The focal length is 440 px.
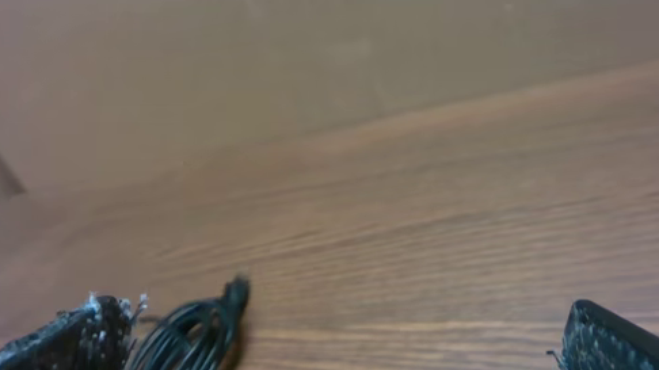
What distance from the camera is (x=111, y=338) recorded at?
0.09m

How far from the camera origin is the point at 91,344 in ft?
0.28

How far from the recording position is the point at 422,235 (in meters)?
0.39

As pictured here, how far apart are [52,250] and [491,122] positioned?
0.63 meters

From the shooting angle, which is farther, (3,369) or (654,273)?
(654,273)

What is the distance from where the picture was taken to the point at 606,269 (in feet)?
0.94

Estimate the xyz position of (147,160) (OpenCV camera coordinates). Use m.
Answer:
(-0.332, -0.046, 0.820)

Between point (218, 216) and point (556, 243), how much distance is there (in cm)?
38.6

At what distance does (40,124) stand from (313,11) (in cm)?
59.4

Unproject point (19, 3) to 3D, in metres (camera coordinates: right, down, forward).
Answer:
(-0.492, -0.290, 0.704)

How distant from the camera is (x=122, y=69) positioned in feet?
2.36

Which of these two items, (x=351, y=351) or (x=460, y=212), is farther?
(x=460, y=212)

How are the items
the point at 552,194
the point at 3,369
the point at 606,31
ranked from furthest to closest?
the point at 606,31 → the point at 552,194 → the point at 3,369

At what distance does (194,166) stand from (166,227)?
0.18 meters

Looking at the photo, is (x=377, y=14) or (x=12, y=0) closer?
(x=377, y=14)

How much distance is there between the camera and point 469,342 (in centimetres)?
28.2

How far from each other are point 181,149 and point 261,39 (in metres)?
0.27

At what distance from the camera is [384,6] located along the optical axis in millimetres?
551

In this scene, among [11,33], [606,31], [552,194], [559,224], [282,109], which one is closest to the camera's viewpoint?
[559,224]

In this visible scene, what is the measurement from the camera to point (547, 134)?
44.6 cm

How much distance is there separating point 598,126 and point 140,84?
664 mm

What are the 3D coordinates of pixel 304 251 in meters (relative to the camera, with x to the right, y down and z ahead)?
(-0.023, 0.063, 0.430)

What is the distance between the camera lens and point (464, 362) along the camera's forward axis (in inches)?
10.72
